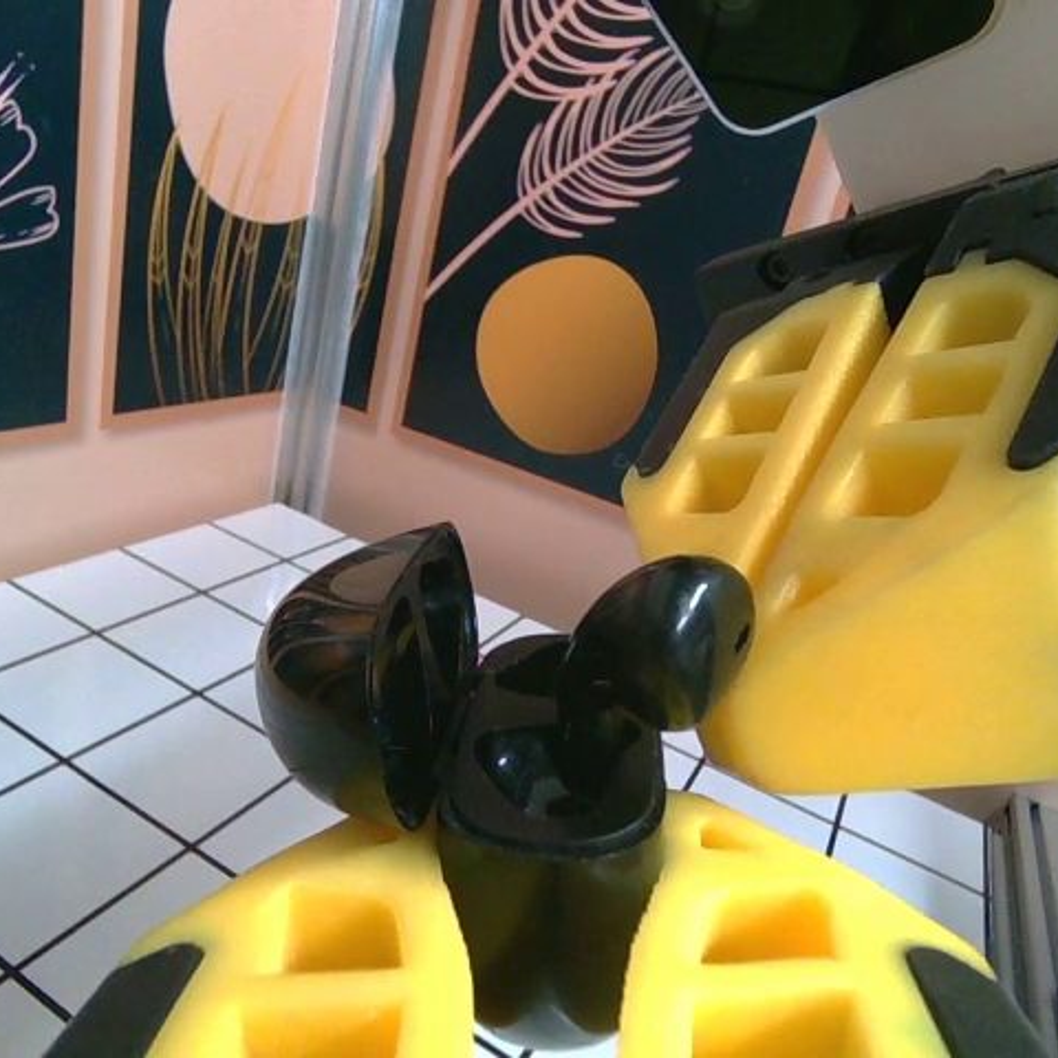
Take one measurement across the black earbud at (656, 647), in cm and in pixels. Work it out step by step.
True span: about 1.5 cm
Endpoints: (649, 725), (666, 558)
Span in the image = sqrt((666 - 649)^2 + (725 - 558)^2) = 168 px
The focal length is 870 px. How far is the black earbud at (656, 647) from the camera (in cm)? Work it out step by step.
Distance from the camera = focal length * true span / span in the image = 870 * 1.5 / 168 = 7.8 cm
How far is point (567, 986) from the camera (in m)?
0.083
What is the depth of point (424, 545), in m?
0.100
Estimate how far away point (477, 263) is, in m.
0.805
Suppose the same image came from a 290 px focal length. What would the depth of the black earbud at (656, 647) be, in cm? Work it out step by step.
Distance from the camera = focal length * true span / span in the image = 290 * 1.5 / 168 = 2.6 cm
